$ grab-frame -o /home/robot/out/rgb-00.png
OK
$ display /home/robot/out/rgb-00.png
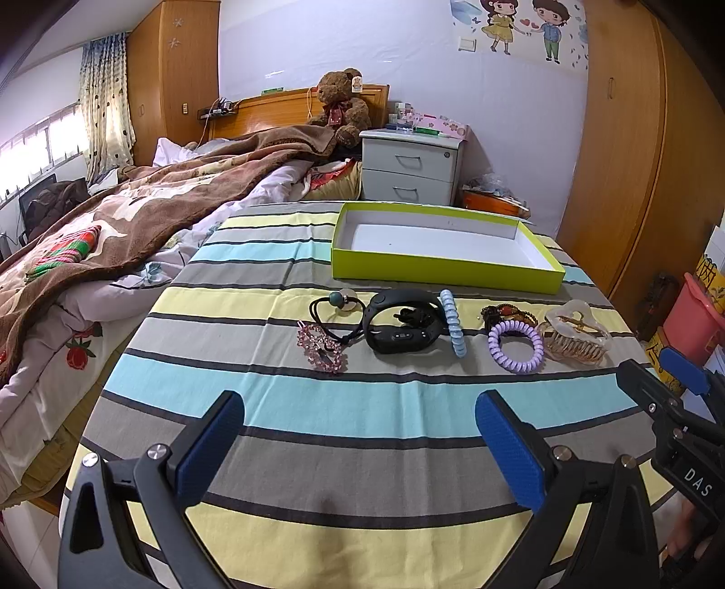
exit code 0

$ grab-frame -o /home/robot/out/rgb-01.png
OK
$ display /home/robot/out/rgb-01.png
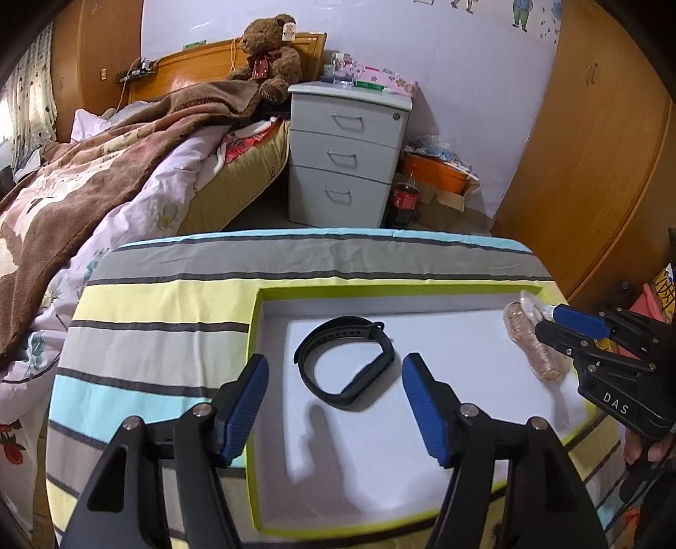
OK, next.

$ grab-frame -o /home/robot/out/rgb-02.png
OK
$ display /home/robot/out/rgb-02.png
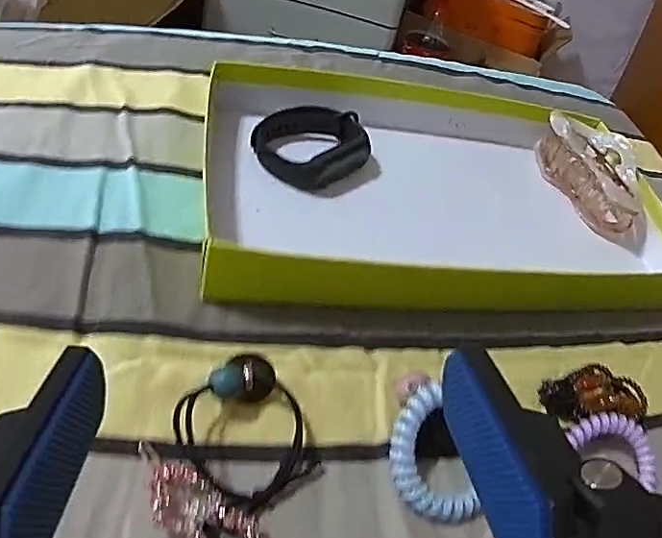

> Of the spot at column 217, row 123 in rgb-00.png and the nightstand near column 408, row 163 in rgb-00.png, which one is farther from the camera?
The spot at column 217, row 123 in rgb-00.png.
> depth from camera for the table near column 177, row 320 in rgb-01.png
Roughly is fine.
18 cm.
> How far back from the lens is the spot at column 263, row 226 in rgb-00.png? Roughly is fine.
40 cm.
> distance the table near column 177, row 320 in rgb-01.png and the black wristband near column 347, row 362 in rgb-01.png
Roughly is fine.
14 cm.
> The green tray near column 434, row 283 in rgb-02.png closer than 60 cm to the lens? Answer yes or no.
Yes.
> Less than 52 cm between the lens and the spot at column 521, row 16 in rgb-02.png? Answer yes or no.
No.
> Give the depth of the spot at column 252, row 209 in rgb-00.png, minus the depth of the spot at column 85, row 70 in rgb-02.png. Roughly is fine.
12 cm.
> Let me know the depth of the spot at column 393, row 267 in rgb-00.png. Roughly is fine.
28 cm.
